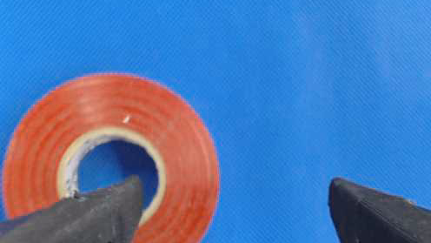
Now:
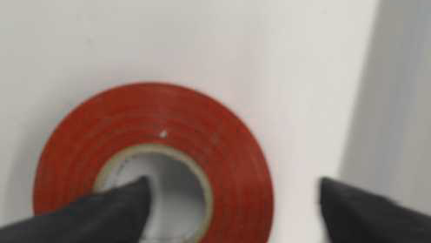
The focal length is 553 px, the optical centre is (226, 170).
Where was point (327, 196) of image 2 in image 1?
on the gripper
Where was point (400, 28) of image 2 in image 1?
out of view
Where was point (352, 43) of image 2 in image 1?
out of view
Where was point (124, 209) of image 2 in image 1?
on the gripper
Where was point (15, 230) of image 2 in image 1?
on the gripper
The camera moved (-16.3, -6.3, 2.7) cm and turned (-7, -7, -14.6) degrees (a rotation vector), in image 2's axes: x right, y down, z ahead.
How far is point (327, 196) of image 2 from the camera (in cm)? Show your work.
In image 1: it moves with the camera, so can't triangulate
Depth ≈ 15.7 cm
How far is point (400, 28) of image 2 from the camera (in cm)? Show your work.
In image 1: out of view, so can't triangulate
Depth ≈ 18.4 cm
